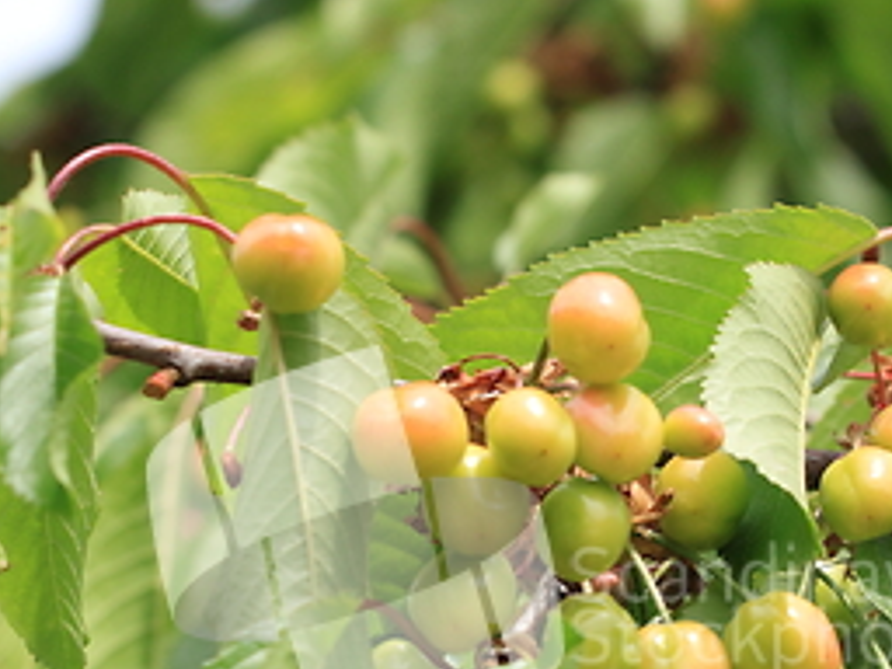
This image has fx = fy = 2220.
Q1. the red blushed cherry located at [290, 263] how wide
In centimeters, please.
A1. Roughly 1.4 cm.

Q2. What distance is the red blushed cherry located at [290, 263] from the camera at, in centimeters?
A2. It's 29.2 cm away.

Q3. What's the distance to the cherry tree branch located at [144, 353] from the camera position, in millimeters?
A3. The cherry tree branch located at [144, 353] sits about 313 mm away.

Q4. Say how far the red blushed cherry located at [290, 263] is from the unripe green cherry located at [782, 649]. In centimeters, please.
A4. Roughly 8.2 cm.

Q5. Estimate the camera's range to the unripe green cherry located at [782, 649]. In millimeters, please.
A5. 295 mm from the camera.

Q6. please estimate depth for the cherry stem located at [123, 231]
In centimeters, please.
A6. Roughly 31.9 cm.

